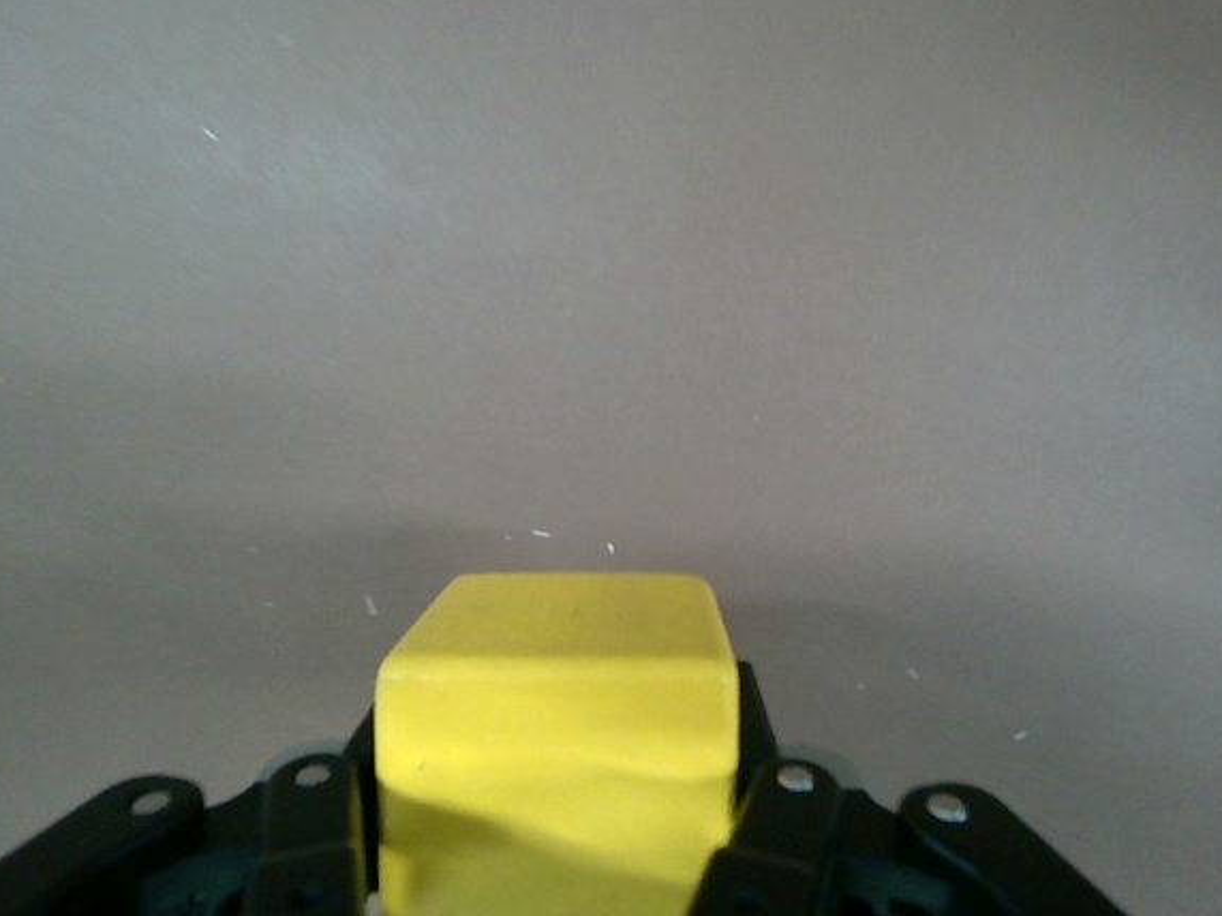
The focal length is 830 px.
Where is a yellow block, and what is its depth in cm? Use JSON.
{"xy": [557, 707], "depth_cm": 11.2}
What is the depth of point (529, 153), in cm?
23.5
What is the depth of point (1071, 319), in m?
0.234
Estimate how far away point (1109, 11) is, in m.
0.230
